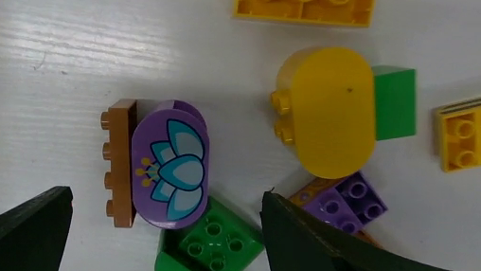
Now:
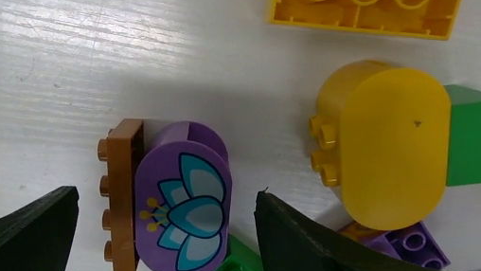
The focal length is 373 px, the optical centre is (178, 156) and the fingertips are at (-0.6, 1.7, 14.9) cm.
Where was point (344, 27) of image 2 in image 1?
[291, 18]
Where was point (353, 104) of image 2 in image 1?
[301, 76]
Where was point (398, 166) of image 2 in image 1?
[338, 125]
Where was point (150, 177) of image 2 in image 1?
[143, 140]
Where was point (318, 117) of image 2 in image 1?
[277, 92]
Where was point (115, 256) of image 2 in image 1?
[115, 211]
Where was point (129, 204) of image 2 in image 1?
[127, 165]
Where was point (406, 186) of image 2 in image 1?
[345, 141]
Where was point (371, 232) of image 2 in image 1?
[324, 185]
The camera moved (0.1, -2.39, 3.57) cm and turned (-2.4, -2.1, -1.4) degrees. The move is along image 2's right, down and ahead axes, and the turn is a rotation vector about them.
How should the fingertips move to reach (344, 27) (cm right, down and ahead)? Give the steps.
Same point in image 1: (291, 18)
Lens distortion: small
With the camera's turn undone = (291, 18) rotated by (2.4, 2.1, 1.4) degrees = (312, 1)
Shift in x = 312 - 344 = -32 px
Pixels from centre = 312 - 178 = 134 px
Depth = (focal length · move right - pixels from centre · move ahead) / shift = (373 · 0.1 - 134 · 3.57) / (-32) = (37.3 - 478.38) / (-32) = -441.08 / (-32) = 13.8 cm
Right of the camera = (x - centre x) · depth / focal length = (344 - 178) · 13.8 / 373 = 6.1 cm
Down from the camera = (y - centre y) · depth / focal length = (27 - 156) · 13.8 / 373 = -4.8 cm
Offset = (right, down, depth) - fingertips = (6.1, -4.8, 13.8) - (-0.6, 1.7, 14.9) = (6.7, -6.5, -1.1) cm
Is that point where the fingertips would close? no
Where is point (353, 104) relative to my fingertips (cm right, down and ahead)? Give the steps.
Same point in image 1: (301, 76)
Lens distortion: small
With the camera's turn undone = (301, 76) rotated by (2.4, 2.1, 1.4) degrees = (320, 62)
Shift in y = 62 - 104 = -42 px
Pixels from centre = 62 - 156 = -94 px
Depth = (focal length · move down - pixels from centre · move ahead) / shift = (373 · (-2.39) - (-94) · 3.57) / (-42) = (-891.47 - (-335.58)) / (-42) = -555.89 / (-42) = 13.2 cm
Right of the camera = (x - centre x) · depth / focal length = (353 - 178) · 13.2 / 373 = 6.2 cm
Down from the camera = (y - centre y) · depth / focal length = (104 - 156) · 13.2 / 373 = -1.8 cm
Offset = (right, down, depth) - fingertips = (6.2, -1.8, 13.2) - (-0.6, 1.7, 14.9) = (6.8, -3.5, -1.7) cm
Is that point where the fingertips would close? no
